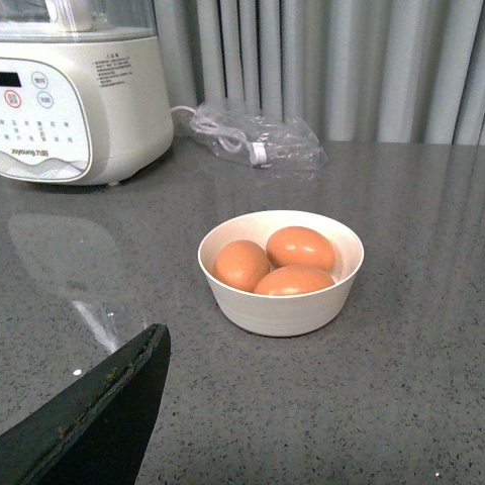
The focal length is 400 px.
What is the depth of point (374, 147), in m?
0.668
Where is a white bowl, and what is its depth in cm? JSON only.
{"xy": [260, 313], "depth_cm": 25.6}
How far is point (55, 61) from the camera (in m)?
0.401
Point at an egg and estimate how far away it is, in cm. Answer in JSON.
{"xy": [294, 245], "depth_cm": 31.0}
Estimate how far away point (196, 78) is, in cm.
68.5
